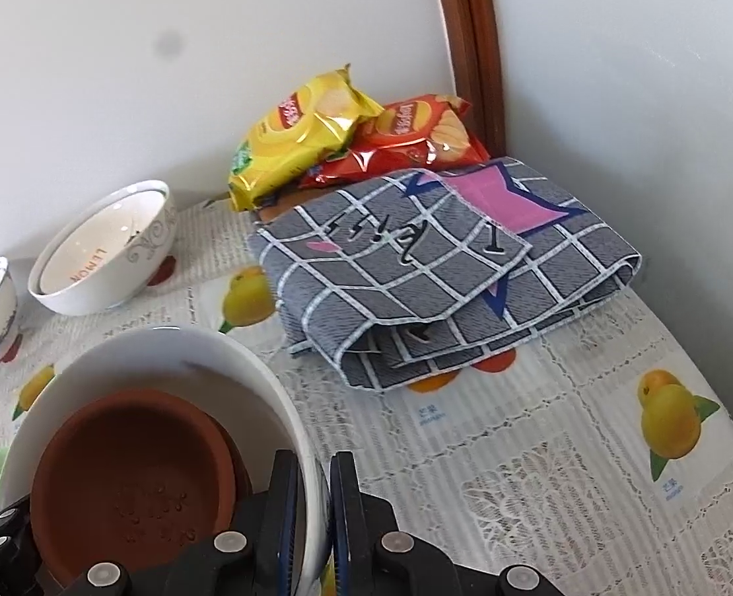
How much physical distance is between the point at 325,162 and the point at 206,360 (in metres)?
0.342

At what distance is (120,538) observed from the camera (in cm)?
9.8

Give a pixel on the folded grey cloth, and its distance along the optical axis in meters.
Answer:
(438, 278), 0.287 meters

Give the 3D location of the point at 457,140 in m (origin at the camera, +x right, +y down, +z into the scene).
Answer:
(0.090, -0.153, 0.366)

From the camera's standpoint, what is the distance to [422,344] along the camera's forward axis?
256 mm

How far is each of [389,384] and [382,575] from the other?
7.26 inches

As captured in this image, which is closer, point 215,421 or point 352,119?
point 215,421

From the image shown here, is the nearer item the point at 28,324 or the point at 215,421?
the point at 215,421

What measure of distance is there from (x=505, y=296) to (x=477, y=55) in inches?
16.34

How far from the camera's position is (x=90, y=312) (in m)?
0.350

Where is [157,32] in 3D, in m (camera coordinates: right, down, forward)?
(-0.230, -0.332, 0.366)

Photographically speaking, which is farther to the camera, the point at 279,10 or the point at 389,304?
the point at 279,10

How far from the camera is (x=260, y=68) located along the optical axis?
0.448 metres

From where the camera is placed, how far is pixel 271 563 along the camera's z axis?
0.064 meters

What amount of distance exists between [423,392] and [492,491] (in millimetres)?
78

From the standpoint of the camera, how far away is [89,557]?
0.281ft

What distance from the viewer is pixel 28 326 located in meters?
0.399

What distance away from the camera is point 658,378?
0.230 m
